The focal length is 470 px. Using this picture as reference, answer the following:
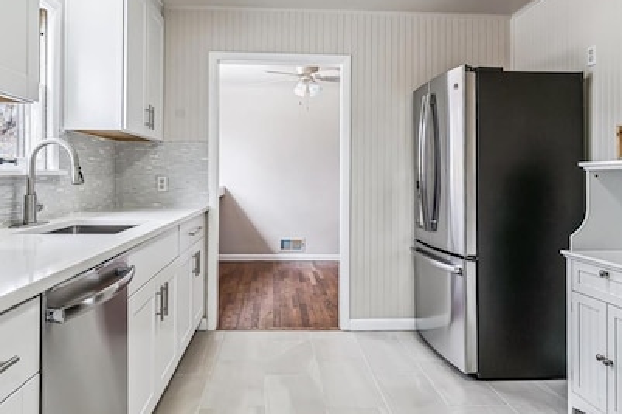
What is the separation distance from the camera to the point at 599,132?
106 inches

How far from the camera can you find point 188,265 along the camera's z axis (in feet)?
9.45

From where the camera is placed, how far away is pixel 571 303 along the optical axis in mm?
2374

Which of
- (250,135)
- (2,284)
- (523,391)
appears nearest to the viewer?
(2,284)

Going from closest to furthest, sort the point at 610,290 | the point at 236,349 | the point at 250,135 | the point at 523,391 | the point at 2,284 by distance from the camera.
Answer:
the point at 2,284 < the point at 610,290 < the point at 523,391 < the point at 236,349 < the point at 250,135

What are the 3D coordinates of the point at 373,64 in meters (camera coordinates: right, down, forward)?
(0.47, -1.10, 3.50)

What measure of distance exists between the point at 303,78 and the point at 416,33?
1.70m

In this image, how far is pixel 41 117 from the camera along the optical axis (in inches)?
94.4

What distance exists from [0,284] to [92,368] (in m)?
0.48

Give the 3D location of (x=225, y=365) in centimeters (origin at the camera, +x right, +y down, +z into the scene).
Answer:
(-52, 94, 290)

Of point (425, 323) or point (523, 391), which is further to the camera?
point (425, 323)

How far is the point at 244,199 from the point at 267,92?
1.46 meters

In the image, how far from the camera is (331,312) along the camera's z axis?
4092mm

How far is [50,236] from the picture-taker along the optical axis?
1772 millimetres

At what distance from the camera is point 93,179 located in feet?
9.88

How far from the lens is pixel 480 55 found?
3.60m

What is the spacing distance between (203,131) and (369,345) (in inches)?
76.5

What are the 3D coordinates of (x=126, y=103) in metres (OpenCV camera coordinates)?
(-1.05, -0.60, 2.58)

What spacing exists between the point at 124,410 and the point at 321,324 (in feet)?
7.23

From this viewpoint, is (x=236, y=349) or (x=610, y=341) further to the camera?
(x=236, y=349)

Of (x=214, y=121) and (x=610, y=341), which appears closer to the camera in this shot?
(x=610, y=341)

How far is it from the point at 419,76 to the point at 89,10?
233 centimetres

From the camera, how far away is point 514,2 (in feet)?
10.8
